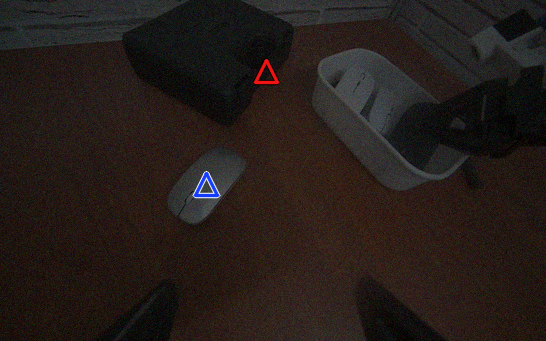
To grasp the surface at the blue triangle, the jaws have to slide left.
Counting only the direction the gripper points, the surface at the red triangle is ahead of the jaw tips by 30 cm.
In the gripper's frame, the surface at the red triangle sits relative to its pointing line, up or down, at 9 cm up.
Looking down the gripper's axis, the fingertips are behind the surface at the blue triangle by 14 cm.
